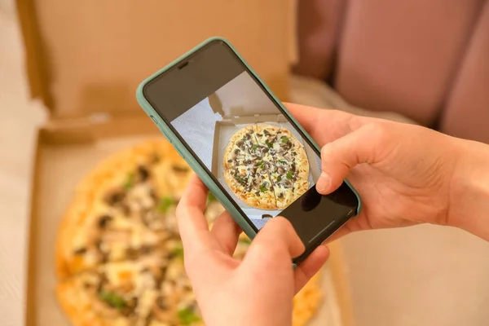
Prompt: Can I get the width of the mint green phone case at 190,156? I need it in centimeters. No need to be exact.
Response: 7 cm

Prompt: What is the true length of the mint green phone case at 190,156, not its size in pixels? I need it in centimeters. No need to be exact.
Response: 15 cm

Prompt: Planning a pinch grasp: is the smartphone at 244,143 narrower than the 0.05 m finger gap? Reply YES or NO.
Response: NO

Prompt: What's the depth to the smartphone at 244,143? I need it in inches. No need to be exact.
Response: 18 in

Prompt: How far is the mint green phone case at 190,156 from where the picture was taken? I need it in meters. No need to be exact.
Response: 0.45 m

